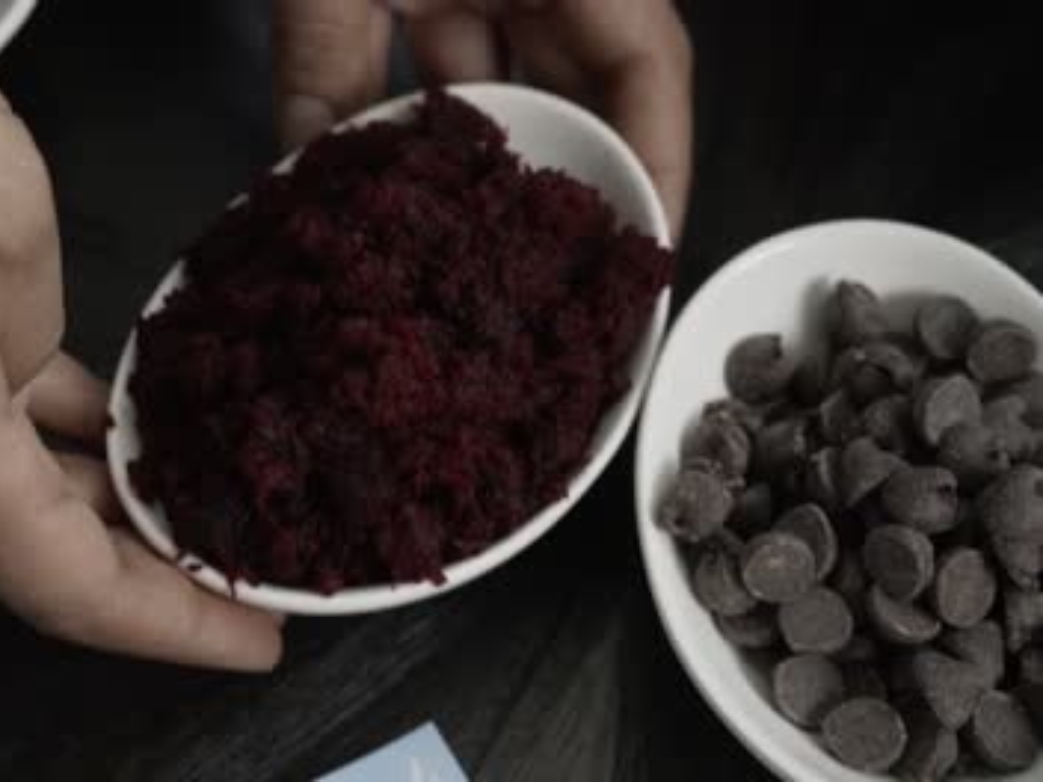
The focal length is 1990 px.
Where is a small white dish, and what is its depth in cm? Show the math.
Position in the image: (540, 149)
Opposite edges: (220, 587), (623, 143)
Size in the image = √((623 − 220)² + (587 − 143)²) = 600 px
True size ≈ 11.0 cm
Depth = focal length × true size ÷ size in the image = 1990 × 11.0 ÷ 600 = 36.5 cm
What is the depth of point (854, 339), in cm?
34.9
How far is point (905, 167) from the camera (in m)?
0.390
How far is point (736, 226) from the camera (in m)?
0.387
